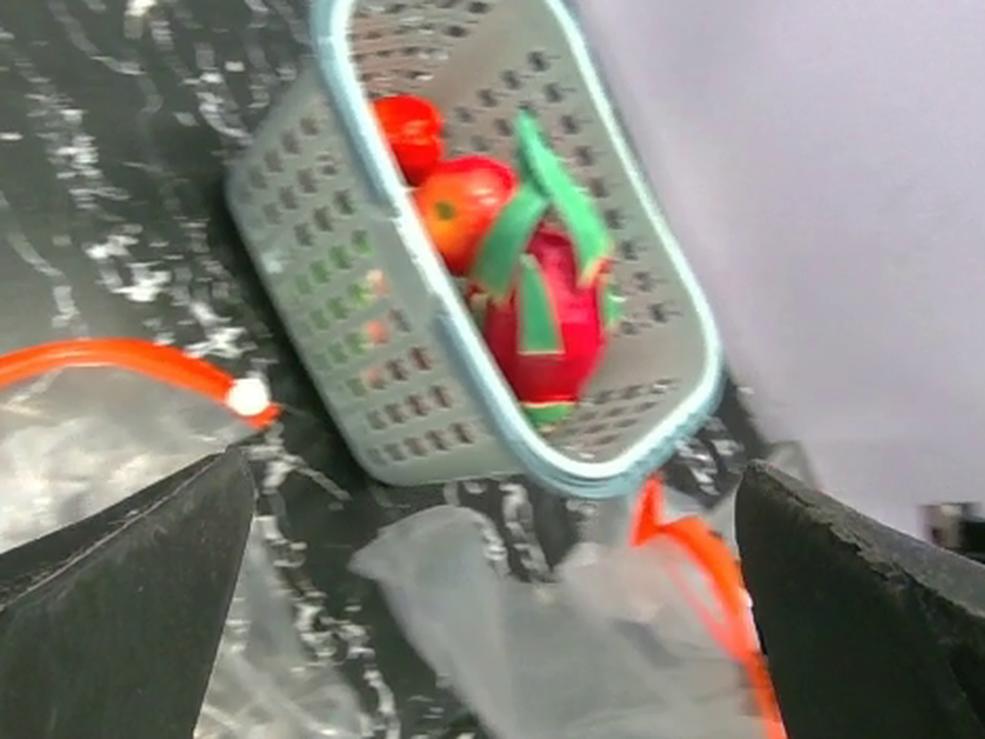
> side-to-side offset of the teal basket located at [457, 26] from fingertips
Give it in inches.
1.0 left
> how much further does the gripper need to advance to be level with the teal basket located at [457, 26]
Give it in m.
0.395
